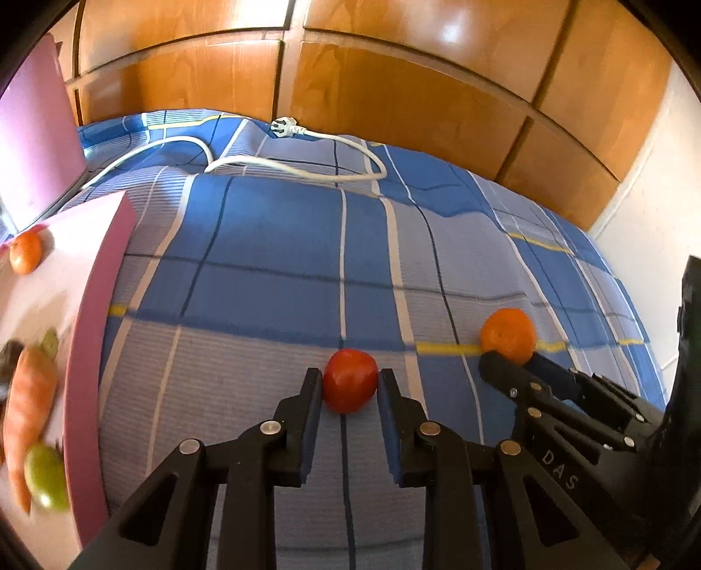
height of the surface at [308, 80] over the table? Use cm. 8.6cm
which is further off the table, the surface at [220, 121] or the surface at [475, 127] the surface at [475, 127]
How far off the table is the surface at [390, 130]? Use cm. 3.4cm
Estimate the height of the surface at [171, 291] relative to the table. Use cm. 0.0cm
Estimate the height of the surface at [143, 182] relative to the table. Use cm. 1.9cm
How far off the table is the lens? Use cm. 12.6cm
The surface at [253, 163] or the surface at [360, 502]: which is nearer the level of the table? the surface at [360, 502]
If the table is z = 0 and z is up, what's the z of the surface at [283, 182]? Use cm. 1.7cm
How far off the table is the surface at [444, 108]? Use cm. 9.6cm
